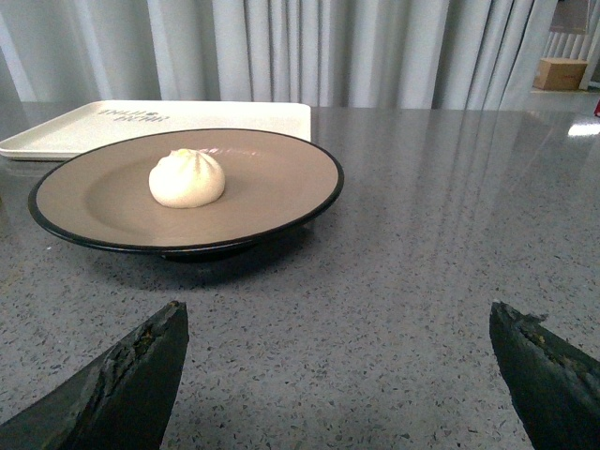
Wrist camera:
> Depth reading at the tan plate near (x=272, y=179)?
about 0.329 m
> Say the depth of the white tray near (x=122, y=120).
about 0.588 m
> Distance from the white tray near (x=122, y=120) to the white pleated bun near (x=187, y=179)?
about 0.397 m
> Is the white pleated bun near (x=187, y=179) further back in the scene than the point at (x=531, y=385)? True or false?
true
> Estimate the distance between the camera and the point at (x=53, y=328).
about 0.208 m
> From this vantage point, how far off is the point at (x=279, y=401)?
about 0.172 m
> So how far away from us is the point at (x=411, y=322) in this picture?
about 0.217 m
